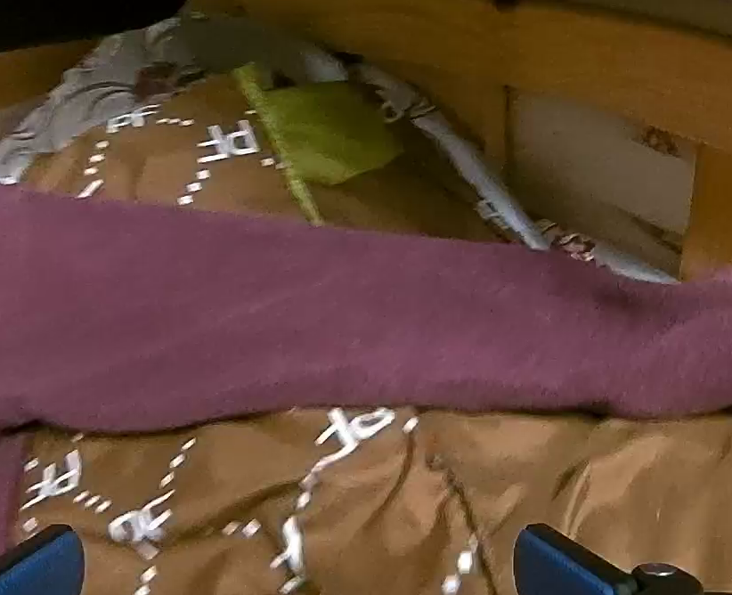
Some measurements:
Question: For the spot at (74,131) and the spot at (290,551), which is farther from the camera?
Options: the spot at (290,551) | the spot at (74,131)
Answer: the spot at (74,131)

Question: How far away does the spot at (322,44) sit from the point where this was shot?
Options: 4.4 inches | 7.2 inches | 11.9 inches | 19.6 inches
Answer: 19.6 inches

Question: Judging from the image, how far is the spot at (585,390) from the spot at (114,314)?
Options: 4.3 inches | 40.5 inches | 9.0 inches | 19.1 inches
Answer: 9.0 inches

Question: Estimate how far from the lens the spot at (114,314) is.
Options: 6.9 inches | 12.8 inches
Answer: 12.8 inches

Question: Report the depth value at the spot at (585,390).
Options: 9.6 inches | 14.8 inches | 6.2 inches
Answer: 9.6 inches

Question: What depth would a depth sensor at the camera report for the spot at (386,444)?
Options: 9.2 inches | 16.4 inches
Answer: 9.2 inches

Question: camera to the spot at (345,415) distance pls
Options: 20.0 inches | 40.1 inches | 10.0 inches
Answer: 10.0 inches

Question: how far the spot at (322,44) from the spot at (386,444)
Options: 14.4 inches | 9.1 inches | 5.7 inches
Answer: 14.4 inches

